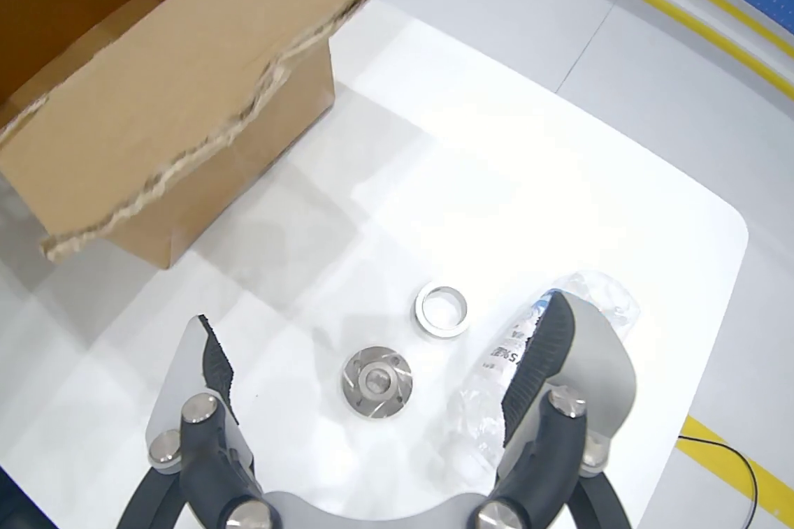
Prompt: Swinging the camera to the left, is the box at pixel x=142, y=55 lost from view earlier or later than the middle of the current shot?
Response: later

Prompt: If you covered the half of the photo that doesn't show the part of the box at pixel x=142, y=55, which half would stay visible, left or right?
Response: left

